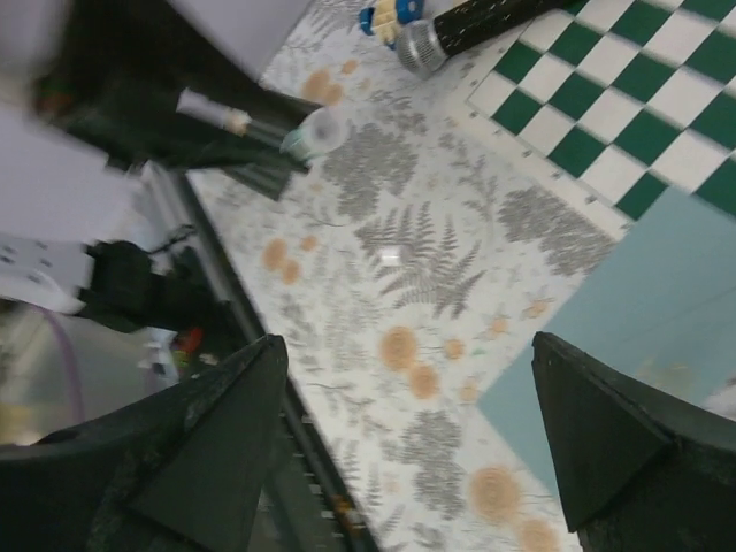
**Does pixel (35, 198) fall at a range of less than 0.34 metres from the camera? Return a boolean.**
False

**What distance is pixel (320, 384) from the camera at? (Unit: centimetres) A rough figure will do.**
Approx. 49 centimetres

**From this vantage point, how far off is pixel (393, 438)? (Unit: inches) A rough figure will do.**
Approx. 17 inches

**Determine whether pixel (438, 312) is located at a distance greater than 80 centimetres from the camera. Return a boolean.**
False

